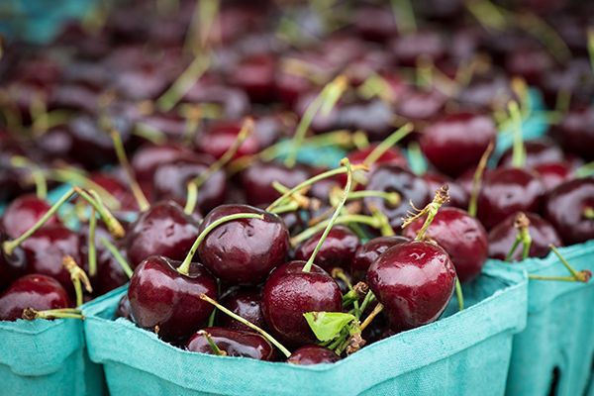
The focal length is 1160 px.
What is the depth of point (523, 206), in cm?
39.0
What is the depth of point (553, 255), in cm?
36.3
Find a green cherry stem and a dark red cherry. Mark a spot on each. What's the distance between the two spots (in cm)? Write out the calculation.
Green cherry stem: pixel (333, 217), depth: about 32.8 cm
Dark red cherry: pixel (244, 245), depth: about 32.4 cm
Difference across the image: about 2.6 cm
Depth difference = 32.8 - 32.4 = 0.4 cm
Straight-line distance = sqrt(difference across the image^2 + depth difference^2) = sqrt(2.6^2 + 0.4^2) = 2.6 cm
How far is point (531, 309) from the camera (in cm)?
36.0
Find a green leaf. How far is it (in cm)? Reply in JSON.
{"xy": [328, 323], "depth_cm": 30.9}
